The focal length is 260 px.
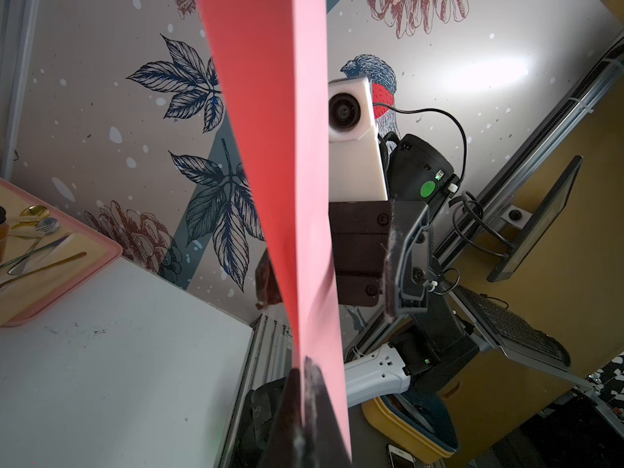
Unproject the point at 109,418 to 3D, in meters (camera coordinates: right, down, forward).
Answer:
(-0.309, 0.263, 0.393)

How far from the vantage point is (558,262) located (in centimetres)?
74.8

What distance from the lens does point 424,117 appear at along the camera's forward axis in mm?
565

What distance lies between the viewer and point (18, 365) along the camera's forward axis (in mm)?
375

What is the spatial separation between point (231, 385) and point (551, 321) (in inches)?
36.45

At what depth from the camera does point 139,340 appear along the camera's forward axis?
505mm

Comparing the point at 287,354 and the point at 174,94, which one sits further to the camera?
the point at 287,354

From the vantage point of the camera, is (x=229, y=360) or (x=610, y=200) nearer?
(x=229, y=360)

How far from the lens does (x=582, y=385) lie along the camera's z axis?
656 mm

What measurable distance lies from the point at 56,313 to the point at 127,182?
29.9 cm

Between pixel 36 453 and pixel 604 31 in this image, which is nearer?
pixel 36 453

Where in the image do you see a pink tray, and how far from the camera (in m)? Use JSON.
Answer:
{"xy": [92, 243], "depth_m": 0.591}

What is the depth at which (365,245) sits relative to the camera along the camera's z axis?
0.621 ft

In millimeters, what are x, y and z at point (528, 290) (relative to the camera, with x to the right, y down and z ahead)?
(617, 151, 780)

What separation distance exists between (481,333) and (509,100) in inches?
17.55

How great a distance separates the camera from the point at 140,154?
59.2 centimetres

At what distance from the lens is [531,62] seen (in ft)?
1.728

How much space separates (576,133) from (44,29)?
1165mm
